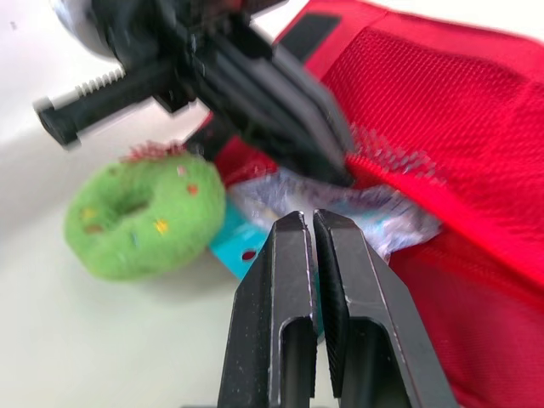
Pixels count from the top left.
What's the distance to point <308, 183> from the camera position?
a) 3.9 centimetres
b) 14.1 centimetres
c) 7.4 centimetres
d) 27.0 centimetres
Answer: b)
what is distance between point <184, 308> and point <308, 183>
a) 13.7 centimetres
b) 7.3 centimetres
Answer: b)
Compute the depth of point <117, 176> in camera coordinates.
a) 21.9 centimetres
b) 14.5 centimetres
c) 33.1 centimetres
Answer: b)
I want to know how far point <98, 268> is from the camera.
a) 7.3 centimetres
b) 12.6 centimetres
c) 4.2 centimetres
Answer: b)
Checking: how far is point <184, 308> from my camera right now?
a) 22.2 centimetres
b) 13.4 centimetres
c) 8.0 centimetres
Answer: b)
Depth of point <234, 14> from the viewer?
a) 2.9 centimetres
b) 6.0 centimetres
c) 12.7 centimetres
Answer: c)
